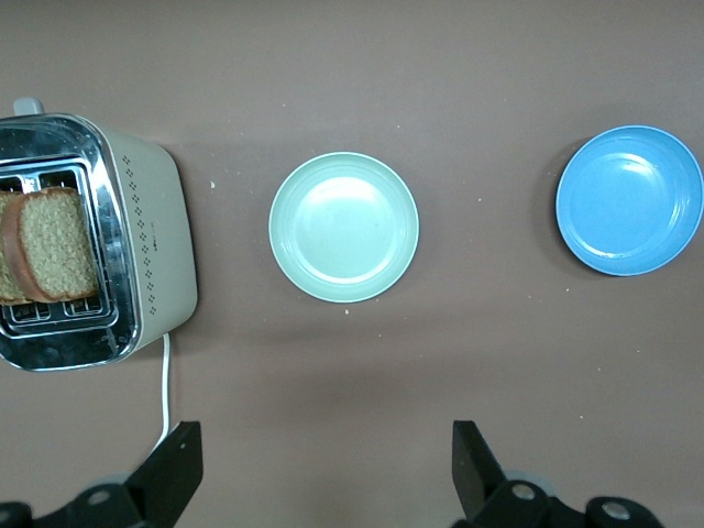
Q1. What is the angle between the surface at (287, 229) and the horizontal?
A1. 23°

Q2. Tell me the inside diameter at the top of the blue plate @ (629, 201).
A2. 18.1 cm

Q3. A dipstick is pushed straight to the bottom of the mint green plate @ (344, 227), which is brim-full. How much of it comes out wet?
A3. 1.6 cm

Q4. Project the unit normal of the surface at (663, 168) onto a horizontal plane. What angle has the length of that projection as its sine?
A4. 11°

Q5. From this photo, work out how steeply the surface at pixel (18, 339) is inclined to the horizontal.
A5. 3°

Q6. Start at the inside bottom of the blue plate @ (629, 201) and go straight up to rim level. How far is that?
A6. 1.5 cm

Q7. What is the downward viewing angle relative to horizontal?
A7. 84°

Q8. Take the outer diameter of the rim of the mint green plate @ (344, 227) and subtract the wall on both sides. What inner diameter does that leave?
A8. 18.5 cm

